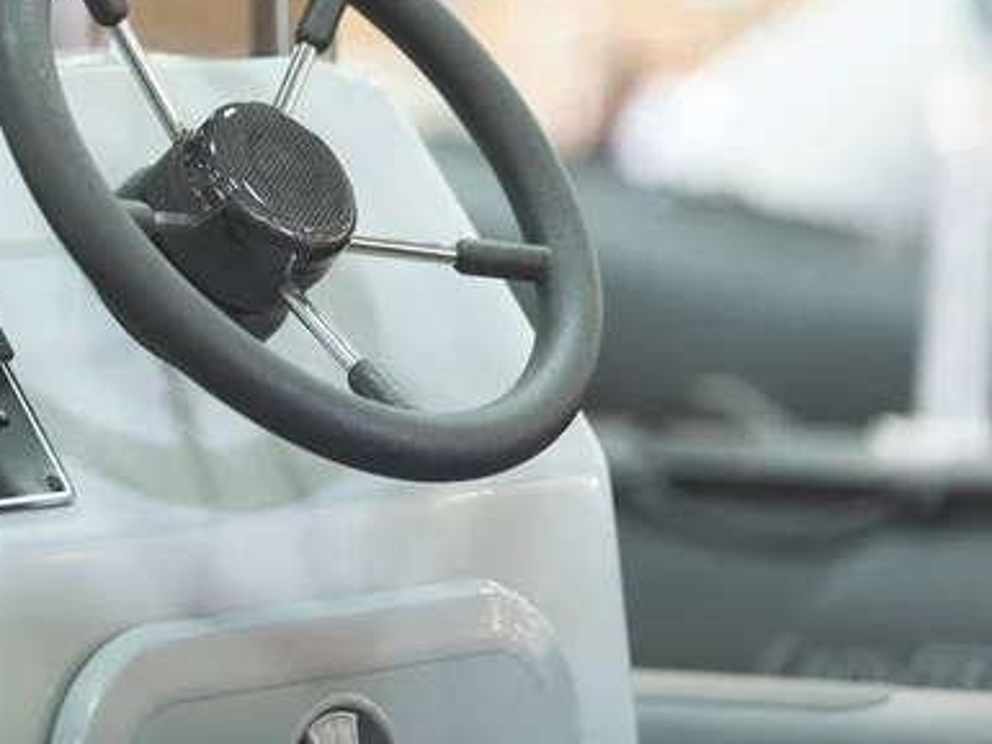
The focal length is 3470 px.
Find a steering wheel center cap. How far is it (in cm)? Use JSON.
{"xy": [253, 209], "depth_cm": 158.4}
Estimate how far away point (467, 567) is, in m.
1.707
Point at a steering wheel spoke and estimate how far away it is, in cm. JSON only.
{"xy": [119, 27], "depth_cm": 162.5}
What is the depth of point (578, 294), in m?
1.676
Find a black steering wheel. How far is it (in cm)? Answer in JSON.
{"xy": [276, 181], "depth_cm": 161.0}
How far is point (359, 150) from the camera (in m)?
1.856
